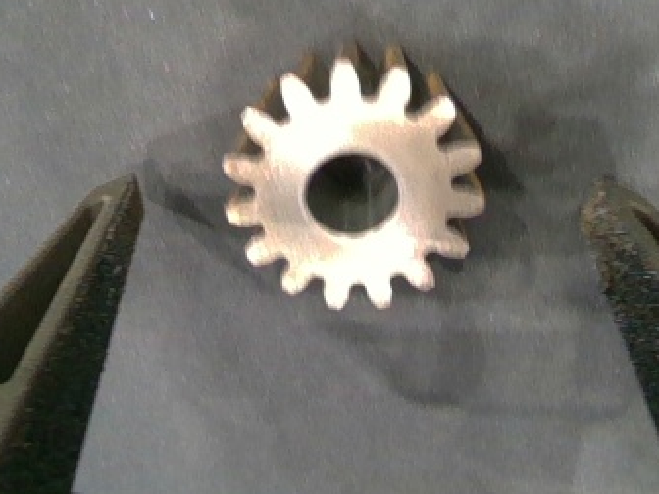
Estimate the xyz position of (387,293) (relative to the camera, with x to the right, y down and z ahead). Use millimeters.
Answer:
(10, 8, 111)

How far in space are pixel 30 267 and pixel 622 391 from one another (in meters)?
0.13

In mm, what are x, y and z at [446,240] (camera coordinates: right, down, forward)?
(19, -1, 107)

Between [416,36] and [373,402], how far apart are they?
0.09m

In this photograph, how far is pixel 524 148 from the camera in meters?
0.12

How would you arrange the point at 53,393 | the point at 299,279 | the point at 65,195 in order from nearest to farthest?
the point at 53,393
the point at 299,279
the point at 65,195

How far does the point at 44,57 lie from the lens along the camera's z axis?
11.8 cm

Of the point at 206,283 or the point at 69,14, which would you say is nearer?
the point at 69,14

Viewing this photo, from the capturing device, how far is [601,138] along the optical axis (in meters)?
0.12

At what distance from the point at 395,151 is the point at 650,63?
0.05 m

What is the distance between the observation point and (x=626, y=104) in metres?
0.12

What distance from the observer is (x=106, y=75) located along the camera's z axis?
119 mm

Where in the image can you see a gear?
(355,179)

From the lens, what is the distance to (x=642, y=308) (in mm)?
102

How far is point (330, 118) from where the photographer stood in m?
0.10

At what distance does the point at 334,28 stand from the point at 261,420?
95mm

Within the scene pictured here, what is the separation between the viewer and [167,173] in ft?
0.42

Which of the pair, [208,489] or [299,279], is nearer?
[299,279]
